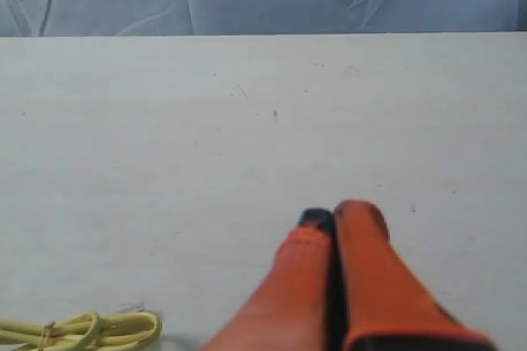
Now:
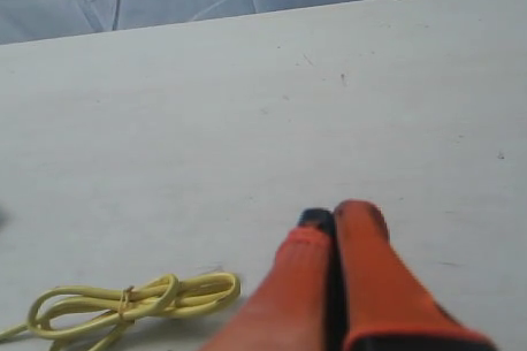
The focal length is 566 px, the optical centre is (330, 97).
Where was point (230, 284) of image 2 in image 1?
[152, 325]
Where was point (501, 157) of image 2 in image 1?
[414, 209]
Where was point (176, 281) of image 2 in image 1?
[98, 318]
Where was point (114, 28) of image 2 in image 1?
[41, 33]
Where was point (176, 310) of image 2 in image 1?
[96, 348]
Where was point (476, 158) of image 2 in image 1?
[392, 209]
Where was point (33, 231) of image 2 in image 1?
out of view
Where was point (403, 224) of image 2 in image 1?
hidden
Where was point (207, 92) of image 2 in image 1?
[139, 116]
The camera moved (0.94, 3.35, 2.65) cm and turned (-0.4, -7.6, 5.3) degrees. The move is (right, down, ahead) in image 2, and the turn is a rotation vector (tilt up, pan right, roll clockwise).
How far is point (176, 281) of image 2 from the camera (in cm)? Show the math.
Match in image 1: (98, 318)
Lens distortion: small
With the camera's turn undone = (98, 318) rotated by (0.4, 7.6, -5.3) degrees = (202, 321)
Parallax in y = 321 − 281 = 40 px
Pixels from centre = 321 − 97 = 224 px
Depth = (focal length × move down − pixels from centre × move ahead) ÷ parallax = (566 × 3.35 − 224 × 2.65) ÷ 40 = (1896.1 − 593.6) ÷ 40 = 1302.5 ÷ 40 = 32.6 cm
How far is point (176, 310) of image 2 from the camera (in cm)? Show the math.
Match in image 1: (96, 348)
Lens distortion: small
With the camera's turn undone = (96, 348) rotated by (0.4, 7.6, -5.3) degrees = (203, 349)
Parallax in y = 349 − 310 = 39 px
Pixels from centre = 349 − 97 = 252 px
Depth = (focal length × move down − pixels from centre × move ahead) ÷ parallax = (566 × 3.35 − 252 × 2.65) ÷ 39 = (1896.1 − 667.8) ÷ 39 = 1228.3 ÷ 39 = 31.5 cm
